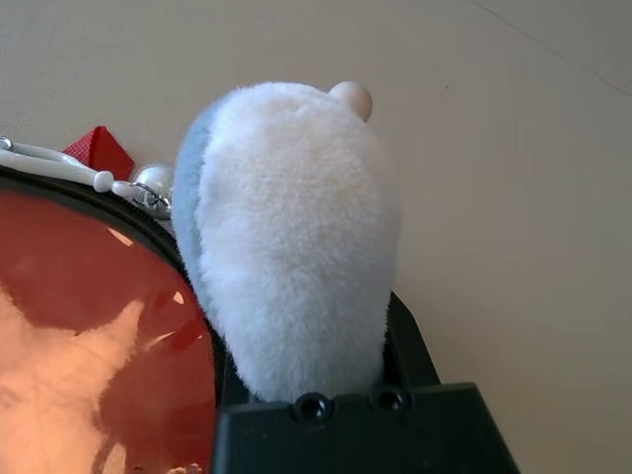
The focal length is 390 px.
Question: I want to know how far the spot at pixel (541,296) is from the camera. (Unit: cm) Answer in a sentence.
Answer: The spot at pixel (541,296) is at a depth of 19.5 cm.

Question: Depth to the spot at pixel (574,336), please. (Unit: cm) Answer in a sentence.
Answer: Relative to the camera, the spot at pixel (574,336) sits at a depth of 19.3 cm.

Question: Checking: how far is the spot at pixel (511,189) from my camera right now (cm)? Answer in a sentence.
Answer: The depth of the spot at pixel (511,189) is 21.1 cm.

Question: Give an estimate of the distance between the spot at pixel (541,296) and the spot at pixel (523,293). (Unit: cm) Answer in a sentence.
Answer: As the crow flies, the spot at pixel (541,296) to the spot at pixel (523,293) is 1.1 cm.

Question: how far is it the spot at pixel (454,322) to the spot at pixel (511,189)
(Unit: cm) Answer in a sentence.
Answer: Taking depth into account, the spot at pixel (454,322) and the spot at pixel (511,189) are 8.6 cm apart.

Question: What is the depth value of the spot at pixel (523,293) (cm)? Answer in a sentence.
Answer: The range from the camera to the spot at pixel (523,293) is 19.2 cm.

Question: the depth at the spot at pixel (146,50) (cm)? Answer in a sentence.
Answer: The camera is separated from the spot at pixel (146,50) by 18.0 cm.

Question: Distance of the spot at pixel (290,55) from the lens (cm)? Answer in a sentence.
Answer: In camera coordinates, the spot at pixel (290,55) has a depth of 20.0 cm.

